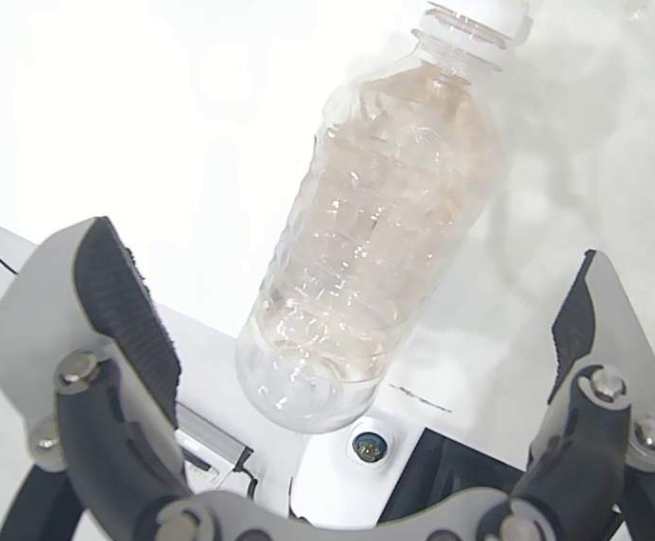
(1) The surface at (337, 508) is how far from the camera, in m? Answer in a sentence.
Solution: It's 0.77 meters away.
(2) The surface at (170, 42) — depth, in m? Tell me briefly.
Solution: Estimated at 0.19 meters.
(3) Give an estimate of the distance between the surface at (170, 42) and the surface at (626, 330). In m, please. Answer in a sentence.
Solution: It comes to 0.20 meters.
